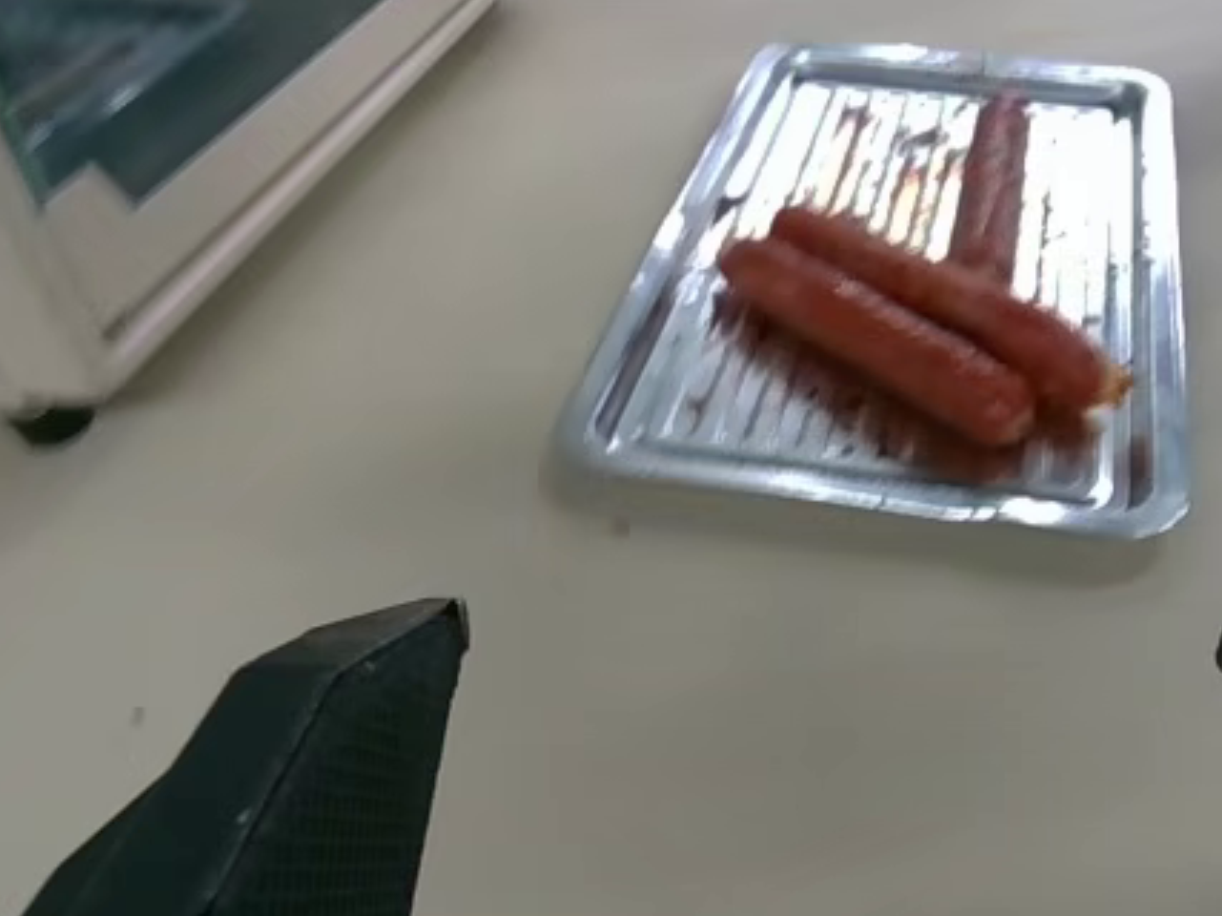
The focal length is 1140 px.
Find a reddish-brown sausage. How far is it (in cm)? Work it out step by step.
Pixel: (911, 356)
Endpoints: (858, 374), (897, 307)
Span in pixels = √((897 - 858)² + (374 - 307)²) = 78 px
True span ≈ 2.0 cm
Distance from the camera = focal length × true span / span in pixels = 1140 × 2.0 / 78 = 29.2 cm
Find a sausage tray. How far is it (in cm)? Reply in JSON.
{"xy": [839, 127], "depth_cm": 40.9}
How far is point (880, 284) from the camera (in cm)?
31.2
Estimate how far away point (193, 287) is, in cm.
30.7
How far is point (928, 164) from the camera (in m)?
0.384
